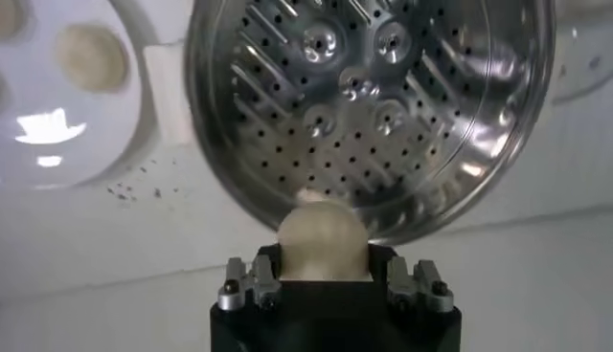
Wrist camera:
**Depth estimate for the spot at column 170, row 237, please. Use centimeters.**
51.0 cm

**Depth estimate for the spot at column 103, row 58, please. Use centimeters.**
39.3 cm

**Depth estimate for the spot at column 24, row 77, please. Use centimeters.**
40.3 cm

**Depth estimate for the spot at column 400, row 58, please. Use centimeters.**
29.5 cm

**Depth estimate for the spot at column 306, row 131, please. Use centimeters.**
31.4 cm

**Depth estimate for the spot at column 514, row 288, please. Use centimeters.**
46.4 cm

